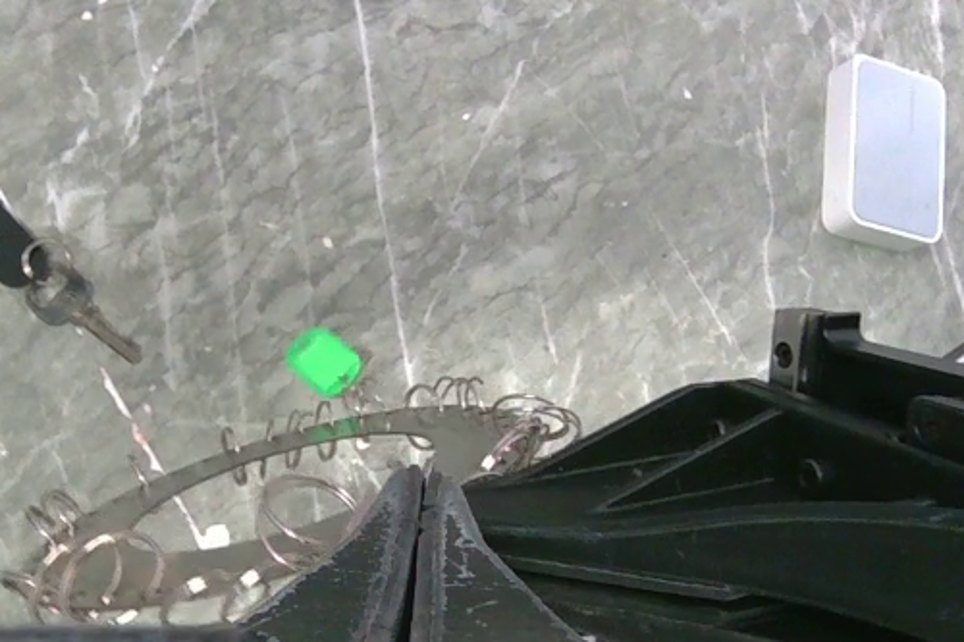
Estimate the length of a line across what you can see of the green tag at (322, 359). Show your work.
True size: about 3.3 cm
Edges: (298, 337), (351, 385)
Size in pixels = sqrt((351 - 298)^2 + (385 - 337)^2) = 72 px
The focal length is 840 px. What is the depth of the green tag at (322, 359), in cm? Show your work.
Depth = focal length * true size / size in pixels = 840 * 3.3 / 72 = 38.5 cm
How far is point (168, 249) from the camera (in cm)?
36.9
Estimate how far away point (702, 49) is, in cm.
47.2
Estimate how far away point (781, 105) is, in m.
0.486
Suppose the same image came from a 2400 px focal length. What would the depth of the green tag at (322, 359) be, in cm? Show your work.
Depth = focal length * true size / size in pixels = 2400 * 3.3 / 72 = 110.0 cm
